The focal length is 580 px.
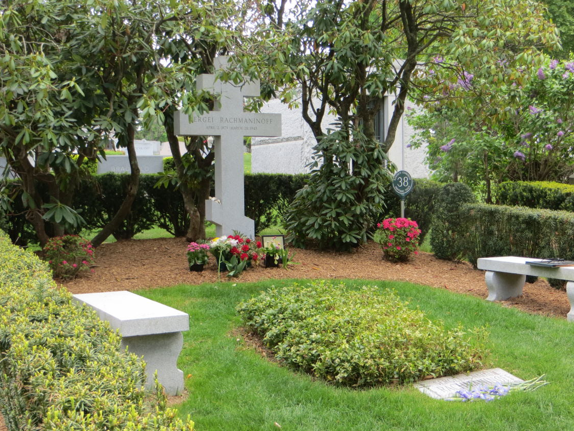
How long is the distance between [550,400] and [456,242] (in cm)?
586

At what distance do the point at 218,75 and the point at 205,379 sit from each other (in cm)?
471

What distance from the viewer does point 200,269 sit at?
8.29m

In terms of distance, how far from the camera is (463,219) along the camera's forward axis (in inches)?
376

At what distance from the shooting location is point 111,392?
2.46m

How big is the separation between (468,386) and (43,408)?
315cm

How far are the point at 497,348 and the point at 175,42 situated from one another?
22.7 feet

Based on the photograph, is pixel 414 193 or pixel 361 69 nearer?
pixel 361 69

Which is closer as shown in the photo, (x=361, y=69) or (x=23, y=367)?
(x=23, y=367)

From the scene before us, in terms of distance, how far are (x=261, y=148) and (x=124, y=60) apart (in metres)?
12.7

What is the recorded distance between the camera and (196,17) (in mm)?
8200

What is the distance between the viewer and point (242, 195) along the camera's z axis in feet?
30.0

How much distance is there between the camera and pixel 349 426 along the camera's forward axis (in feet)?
12.2

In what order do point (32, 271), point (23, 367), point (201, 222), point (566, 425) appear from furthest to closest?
point (201, 222) > point (32, 271) > point (566, 425) > point (23, 367)

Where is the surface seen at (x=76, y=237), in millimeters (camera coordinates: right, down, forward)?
(-2963, 311, 8147)

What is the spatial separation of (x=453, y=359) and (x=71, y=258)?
5363mm

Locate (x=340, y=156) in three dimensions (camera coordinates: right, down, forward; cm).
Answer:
(91, -100, 984)

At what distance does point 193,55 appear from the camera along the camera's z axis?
10002mm

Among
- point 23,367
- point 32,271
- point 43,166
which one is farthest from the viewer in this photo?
point 43,166

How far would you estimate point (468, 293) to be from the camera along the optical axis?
7.80 m

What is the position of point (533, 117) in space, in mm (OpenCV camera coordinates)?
(5087, -2013, 12028)

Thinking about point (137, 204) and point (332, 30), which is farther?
point (137, 204)

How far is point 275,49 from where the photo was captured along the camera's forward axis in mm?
8265
